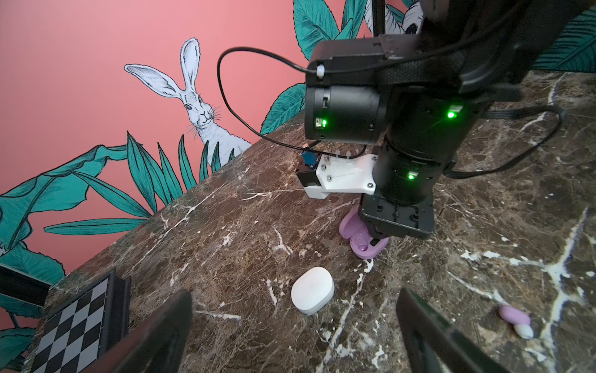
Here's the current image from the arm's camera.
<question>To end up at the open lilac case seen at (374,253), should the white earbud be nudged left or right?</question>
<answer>Left</answer>
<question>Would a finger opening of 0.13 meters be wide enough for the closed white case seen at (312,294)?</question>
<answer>Yes</answer>
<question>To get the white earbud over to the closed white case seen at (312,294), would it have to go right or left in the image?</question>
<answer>Left</answer>
